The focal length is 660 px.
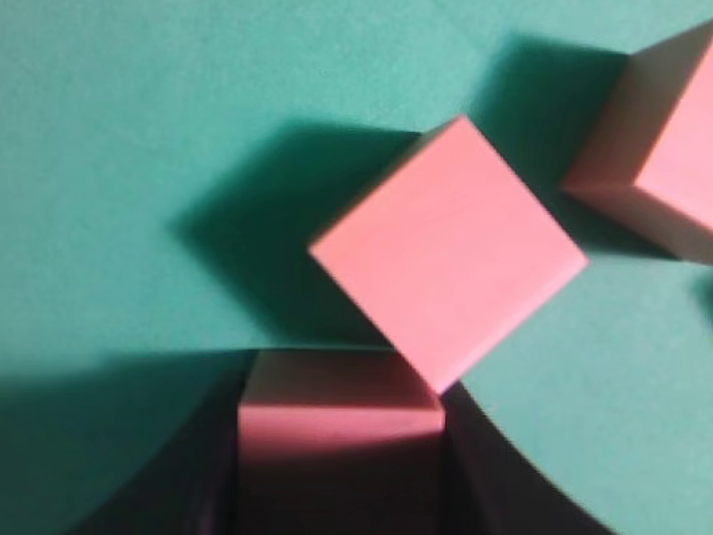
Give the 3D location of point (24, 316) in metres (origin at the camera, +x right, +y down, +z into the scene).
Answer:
(-0.061, 0.009, 0.122)

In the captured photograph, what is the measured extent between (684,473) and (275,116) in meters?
0.107

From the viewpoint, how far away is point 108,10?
12.0cm

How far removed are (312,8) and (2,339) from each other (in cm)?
8.4

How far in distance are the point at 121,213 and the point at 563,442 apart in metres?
0.096

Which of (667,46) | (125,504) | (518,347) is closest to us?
(125,504)

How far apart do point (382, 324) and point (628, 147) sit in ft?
0.163

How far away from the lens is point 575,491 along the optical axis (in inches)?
5.34

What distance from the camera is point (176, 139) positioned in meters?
0.122

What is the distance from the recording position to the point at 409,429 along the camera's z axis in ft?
0.321

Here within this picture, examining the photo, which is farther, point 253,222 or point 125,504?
point 253,222

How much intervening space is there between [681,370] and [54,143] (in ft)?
0.422

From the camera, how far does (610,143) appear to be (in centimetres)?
11.5

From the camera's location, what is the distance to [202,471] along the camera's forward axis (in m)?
0.087

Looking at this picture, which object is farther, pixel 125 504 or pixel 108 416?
pixel 108 416

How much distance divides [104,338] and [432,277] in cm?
6.5

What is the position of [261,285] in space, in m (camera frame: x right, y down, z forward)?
(-0.018, 0.003, 0.125)

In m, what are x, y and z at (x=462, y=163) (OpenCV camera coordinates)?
(0.015, -0.015, 0.096)

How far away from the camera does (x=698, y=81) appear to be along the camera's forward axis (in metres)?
0.098

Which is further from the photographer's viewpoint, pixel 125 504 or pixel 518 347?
pixel 518 347

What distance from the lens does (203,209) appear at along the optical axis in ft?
0.403

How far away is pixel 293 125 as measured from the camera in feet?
0.405

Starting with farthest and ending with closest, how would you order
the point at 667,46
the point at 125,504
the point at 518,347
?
1. the point at 518,347
2. the point at 667,46
3. the point at 125,504
